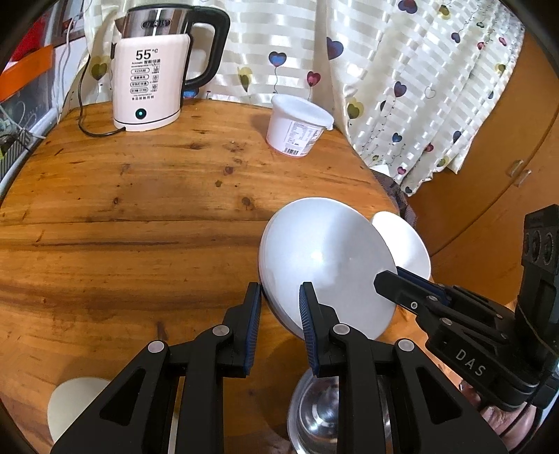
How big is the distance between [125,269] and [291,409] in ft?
0.644

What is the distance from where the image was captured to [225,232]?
241mm

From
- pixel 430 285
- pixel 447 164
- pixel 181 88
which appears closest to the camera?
pixel 430 285

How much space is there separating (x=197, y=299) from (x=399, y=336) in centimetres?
25.7

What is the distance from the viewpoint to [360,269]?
165 mm

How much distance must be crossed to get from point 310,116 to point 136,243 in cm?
31.5

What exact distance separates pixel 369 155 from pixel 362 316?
856 mm

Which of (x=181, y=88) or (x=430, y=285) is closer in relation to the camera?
(x=430, y=285)

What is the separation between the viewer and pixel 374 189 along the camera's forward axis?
16.62 inches

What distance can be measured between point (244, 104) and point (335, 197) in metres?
0.347

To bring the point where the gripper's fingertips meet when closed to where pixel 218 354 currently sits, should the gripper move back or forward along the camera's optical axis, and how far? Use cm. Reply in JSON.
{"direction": "back", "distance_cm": 6.2}

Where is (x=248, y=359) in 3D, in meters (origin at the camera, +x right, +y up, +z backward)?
(-0.011, -0.047, -0.071)

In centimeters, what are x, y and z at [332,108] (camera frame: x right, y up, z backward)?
(16.0, 36.6, -53.5)

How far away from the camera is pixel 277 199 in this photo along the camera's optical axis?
29.9 centimetres

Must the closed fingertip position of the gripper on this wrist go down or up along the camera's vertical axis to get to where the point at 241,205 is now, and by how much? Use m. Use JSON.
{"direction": "up", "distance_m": 0.072}

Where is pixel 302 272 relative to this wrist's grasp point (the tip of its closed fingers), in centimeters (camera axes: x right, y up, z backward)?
(1.8, 0.6, -2.8)

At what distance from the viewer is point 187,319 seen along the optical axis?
0.568ft

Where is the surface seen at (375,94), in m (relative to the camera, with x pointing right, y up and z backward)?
(0.293, 0.421, -0.497)

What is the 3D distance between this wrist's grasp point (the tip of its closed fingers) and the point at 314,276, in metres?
0.044

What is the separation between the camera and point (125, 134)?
0.281 metres

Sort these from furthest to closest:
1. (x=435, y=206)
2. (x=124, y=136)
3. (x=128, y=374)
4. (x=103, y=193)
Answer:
(x=435, y=206) > (x=124, y=136) > (x=103, y=193) > (x=128, y=374)

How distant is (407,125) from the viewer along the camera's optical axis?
677 mm

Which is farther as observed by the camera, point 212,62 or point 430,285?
point 212,62

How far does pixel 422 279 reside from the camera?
14.2cm

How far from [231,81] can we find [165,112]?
0.215 meters

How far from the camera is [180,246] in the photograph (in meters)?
0.212

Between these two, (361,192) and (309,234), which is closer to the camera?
(309,234)
